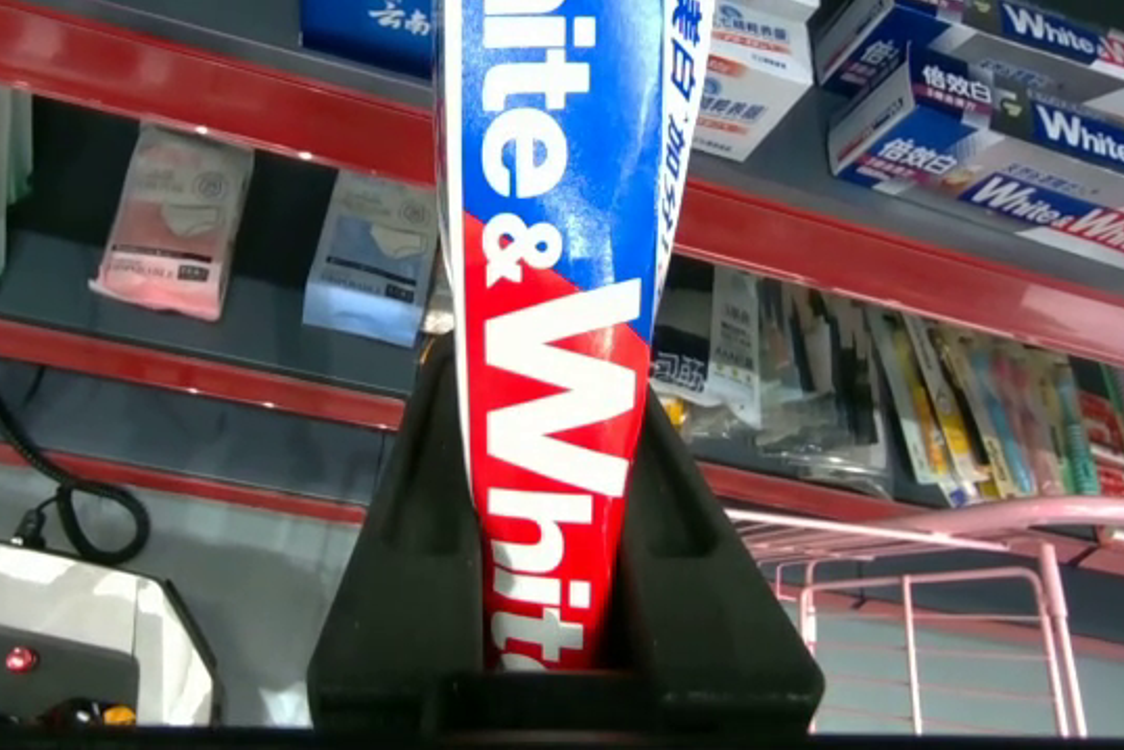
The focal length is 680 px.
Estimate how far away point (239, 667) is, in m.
1.006
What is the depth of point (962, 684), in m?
1.267
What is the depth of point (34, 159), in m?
0.694
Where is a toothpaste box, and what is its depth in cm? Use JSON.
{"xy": [955, 141], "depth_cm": 31.5}
